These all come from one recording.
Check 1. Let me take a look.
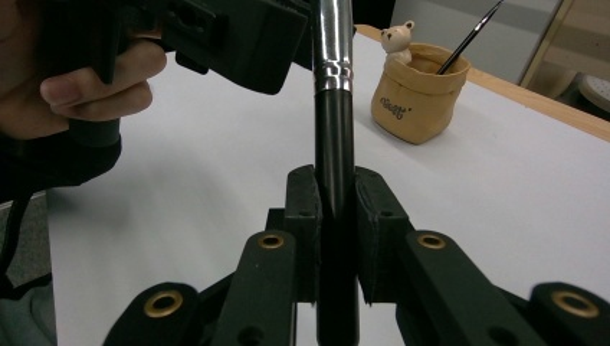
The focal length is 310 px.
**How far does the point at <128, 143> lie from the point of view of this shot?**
approximately 321 millimeters

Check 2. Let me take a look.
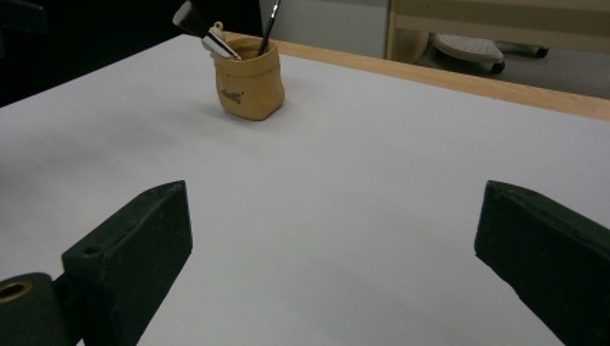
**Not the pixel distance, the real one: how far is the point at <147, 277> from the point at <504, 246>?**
approximately 87 millimeters

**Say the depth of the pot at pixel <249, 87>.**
approximately 355 millimeters

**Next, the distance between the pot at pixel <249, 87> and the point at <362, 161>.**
approximately 153 millimeters

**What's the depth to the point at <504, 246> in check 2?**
approximately 80 millimeters

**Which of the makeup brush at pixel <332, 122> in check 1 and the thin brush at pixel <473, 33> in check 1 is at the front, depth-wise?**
the makeup brush

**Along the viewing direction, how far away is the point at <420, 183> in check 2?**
approximately 283 millimeters

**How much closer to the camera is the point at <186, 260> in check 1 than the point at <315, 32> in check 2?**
1359 millimeters

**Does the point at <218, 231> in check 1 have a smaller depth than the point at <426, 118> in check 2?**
yep

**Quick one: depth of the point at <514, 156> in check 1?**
approximately 313 millimeters

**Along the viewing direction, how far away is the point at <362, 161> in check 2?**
approximately 314 millimeters

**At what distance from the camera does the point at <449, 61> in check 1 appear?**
approximately 305 millimeters

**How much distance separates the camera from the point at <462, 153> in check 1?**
approximately 316 millimeters

